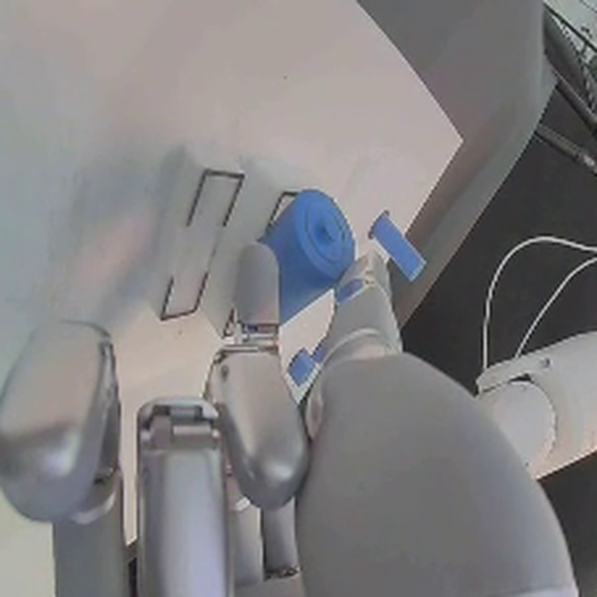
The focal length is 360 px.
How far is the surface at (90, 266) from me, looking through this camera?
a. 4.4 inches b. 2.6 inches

a.

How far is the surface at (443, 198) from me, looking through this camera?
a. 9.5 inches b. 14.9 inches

b.

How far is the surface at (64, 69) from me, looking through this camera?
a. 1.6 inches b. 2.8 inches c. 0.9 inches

b.

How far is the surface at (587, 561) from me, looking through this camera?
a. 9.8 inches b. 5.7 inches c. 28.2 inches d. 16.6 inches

c.

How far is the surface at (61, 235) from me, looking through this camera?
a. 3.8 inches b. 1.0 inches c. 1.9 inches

a.

